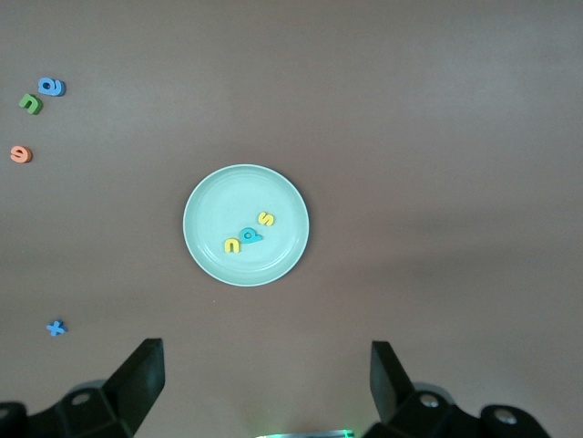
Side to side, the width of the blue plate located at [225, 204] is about 20 cm.
